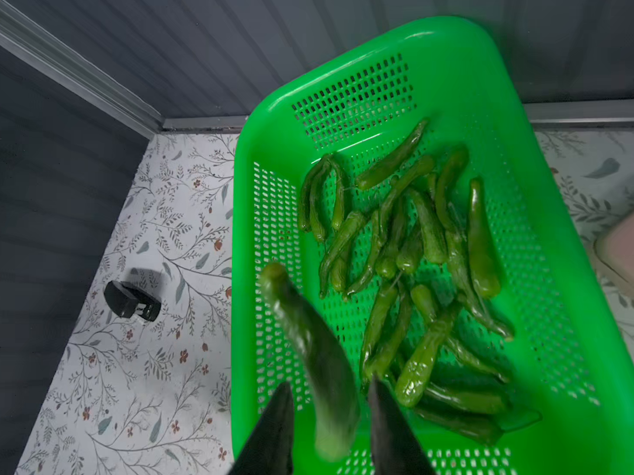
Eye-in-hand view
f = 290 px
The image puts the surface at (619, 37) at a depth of 23cm.
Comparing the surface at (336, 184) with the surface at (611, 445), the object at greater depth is the surface at (336, 184).
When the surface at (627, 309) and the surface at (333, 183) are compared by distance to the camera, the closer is the surface at (627, 309).
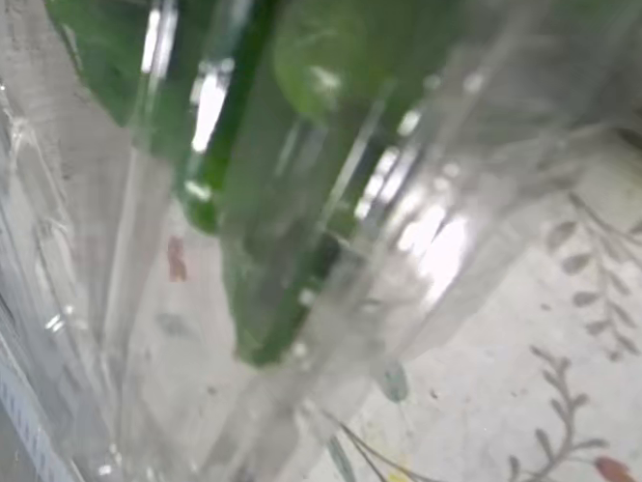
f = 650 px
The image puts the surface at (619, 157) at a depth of 13cm.
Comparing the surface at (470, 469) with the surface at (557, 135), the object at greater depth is the surface at (470, 469).
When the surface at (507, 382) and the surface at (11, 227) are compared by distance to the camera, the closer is the surface at (507, 382).
